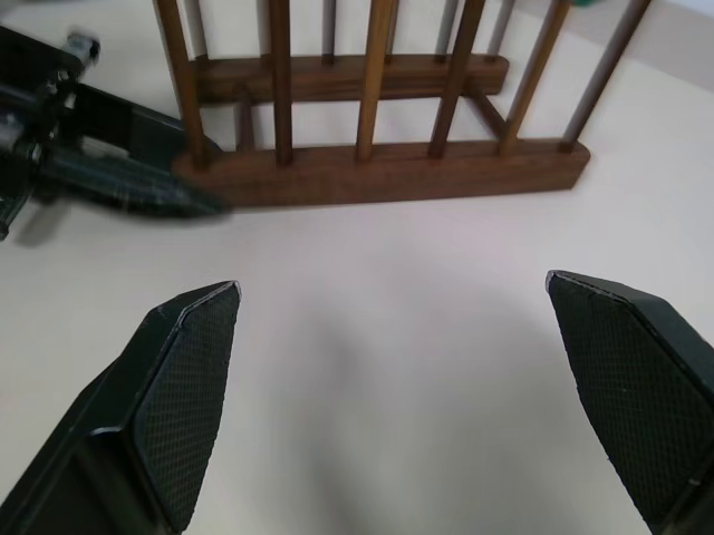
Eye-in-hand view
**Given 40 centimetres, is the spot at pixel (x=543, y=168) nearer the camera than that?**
yes

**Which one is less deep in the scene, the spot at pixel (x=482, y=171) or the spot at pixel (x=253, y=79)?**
the spot at pixel (x=482, y=171)

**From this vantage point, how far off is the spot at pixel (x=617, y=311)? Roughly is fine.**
about 8 centimetres

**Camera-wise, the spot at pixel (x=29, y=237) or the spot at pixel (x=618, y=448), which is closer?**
the spot at pixel (x=618, y=448)

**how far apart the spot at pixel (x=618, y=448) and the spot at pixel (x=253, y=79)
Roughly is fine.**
about 27 centimetres

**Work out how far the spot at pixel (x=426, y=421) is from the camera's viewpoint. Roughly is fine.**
about 15 centimetres

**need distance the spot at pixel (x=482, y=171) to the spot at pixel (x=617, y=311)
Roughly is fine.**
about 16 centimetres

